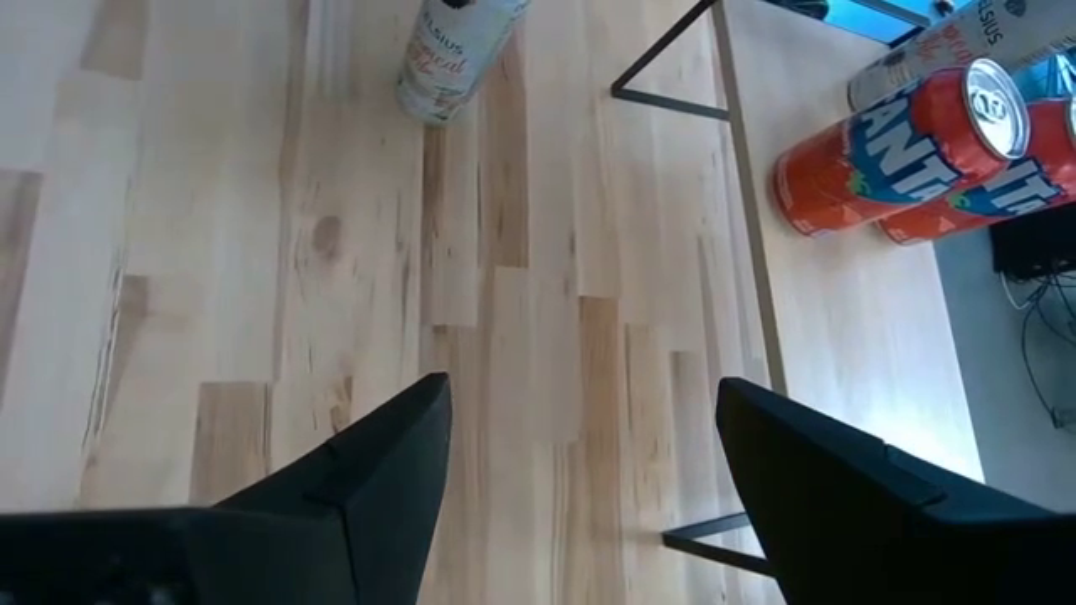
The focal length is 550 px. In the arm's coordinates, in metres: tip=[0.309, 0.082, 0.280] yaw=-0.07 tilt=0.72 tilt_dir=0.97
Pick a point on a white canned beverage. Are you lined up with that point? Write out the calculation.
White canned beverage: pixel (1014, 32)
Spot straight below the gripper: (387, 426)
Offset right in the picture ≈ 0.324 m
Offset up in the picture ≈ 0.235 m
Picture right, in the arm's axes = (cos(yaw), sin(yaw)) = (cos(-0.07), sin(-0.07)) = (0.998, -0.070)
Picture up, in the arm's axes = (-sin(yaw), cos(yaw)) = (0.070, 0.998)
Move = offset right × picture right + offset up × picture up = 0.324 × (0.998, -0.070) + 0.235 × (0.070, 0.998) = (0.340, 0.212) m
Target = tip + move = (0.309, 0.082) + (0.340, 0.212) = (0.649, 0.294) m
Distance to move = √(0.340² + 0.212²) = 0.401 m
Lined up (within 0.02 m)? 0.401 ≥ 0.02, so no
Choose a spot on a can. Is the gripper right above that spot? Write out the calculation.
Can: pixel (935, 140)
Spot straight below the gripper: (387, 426)
Offset right in the picture ≈ 0.221 m
Offset up in the picture ≈ 0.137 m
Picture right, in the arm's axes = (cos(yaw), sin(yaw)) = (cos(-0.07), sin(-0.07)) = (0.998, -0.070)
Picture up, in the arm's axes = (-sin(yaw), cos(yaw)) = (0.070, 0.998)
Move = offset right × picture right + offset up × picture up = 0.221 × (0.998, -0.070) + 0.137 × (0.070, 0.998) = (0.230, 0.121) m
Target = tip + move = (0.309, 0.082) + (0.230, 0.121) = (0.539, 0.203) m
Distance to move = √(0.230² + 0.121²) = 0.260 m
Lined up (within 0.02 m)? 0.260 ≥ 0.02, so no
